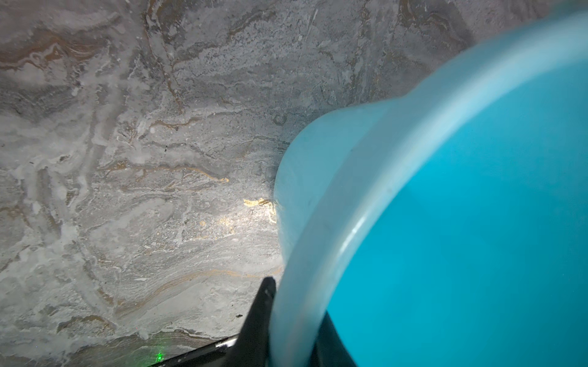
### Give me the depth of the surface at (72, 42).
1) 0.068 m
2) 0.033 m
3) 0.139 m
3

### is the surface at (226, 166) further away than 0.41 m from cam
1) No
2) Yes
1

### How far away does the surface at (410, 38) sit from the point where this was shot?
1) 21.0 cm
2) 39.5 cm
1

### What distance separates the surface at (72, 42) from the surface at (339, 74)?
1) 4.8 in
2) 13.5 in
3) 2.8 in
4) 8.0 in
4

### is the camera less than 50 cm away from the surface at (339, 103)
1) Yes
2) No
1

